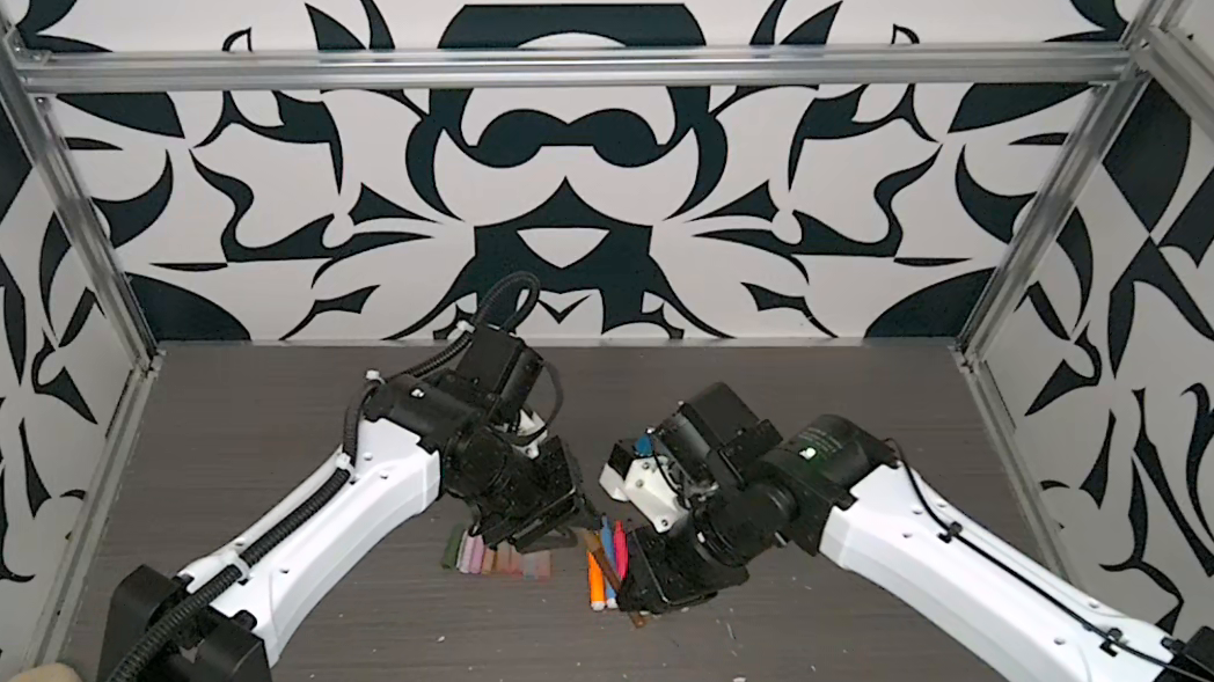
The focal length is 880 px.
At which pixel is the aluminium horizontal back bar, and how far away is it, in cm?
(432, 64), 95.3 cm
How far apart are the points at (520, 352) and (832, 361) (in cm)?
72.9
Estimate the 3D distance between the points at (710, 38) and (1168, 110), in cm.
45.7
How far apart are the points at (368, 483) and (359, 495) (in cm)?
1.0
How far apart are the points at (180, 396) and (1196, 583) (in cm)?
122.5
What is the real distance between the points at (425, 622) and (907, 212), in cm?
78.2
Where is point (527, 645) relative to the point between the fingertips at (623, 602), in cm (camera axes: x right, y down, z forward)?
-8.4, 8.1, 17.8
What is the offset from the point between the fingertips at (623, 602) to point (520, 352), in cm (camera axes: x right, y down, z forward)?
-9.1, -21.3, -8.5
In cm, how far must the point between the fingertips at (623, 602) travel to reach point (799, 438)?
26.4
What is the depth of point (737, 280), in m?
1.206
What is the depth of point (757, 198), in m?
1.102
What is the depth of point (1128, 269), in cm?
97.2
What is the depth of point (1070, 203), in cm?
106.8
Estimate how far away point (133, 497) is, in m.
1.080
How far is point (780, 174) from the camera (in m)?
1.078
